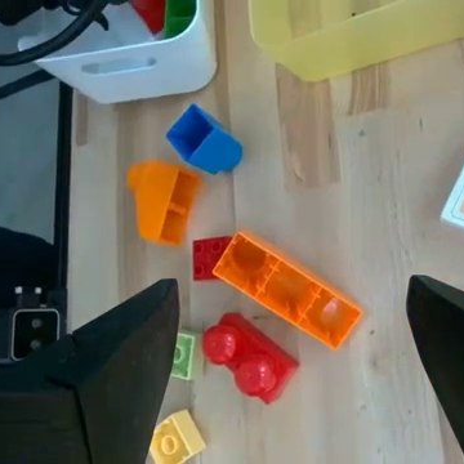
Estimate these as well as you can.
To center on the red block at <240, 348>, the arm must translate left.
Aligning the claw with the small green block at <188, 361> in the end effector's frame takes 65mm to the left and 145mm down.
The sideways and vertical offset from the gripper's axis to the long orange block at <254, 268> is 16mm to the left and 65mm down.
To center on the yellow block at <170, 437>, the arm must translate left.
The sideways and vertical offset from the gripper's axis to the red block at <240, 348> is 26mm to the left and 120mm down.
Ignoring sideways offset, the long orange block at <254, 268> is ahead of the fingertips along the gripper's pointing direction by 153mm.
